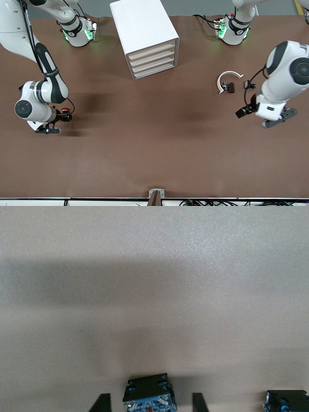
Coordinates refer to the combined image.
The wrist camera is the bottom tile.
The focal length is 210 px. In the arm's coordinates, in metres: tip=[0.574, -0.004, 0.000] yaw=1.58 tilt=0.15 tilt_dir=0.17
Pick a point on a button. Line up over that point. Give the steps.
Button: pixel (150, 411)
Where the gripper would land: (151, 401)
Offset right in the picture ≈ 0.000 m
Offset up in the picture ≈ 0.007 m, after correcting for the viewing angle (in raw pixels, the point is below the landing spot)
Picture right, in the arm's axes = (cos(yaw), sin(yaw)) = (cos(1.58), sin(1.58)) = (-0.009, 1.000)
Picture up, in the arm's axes = (-sin(yaw), cos(yaw)) = (-1.000, -0.009)
Move = offset right × picture right + offset up × picture up = 0.000 × (-0.009, 1.000) + 0.007 × (-1.000, -0.009) = (-0.007, 0.000) m
Goal = tip + move = (0.574, -0.004) + (-0.007, 0.000) = (0.567, -0.004) m
Distance to move = √((-0.007)² + 0.000²) = 0.007 m
Lined up already (within 0.02 m)? 0.007 < 0.02, so yes
